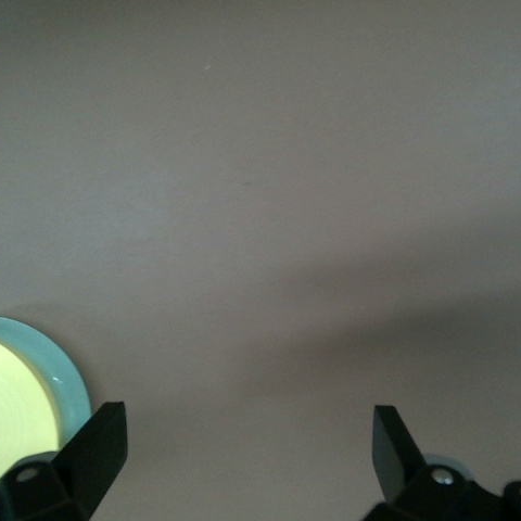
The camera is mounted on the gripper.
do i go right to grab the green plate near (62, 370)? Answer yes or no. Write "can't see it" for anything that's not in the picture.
no
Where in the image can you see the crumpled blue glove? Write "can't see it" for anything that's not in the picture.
can't see it
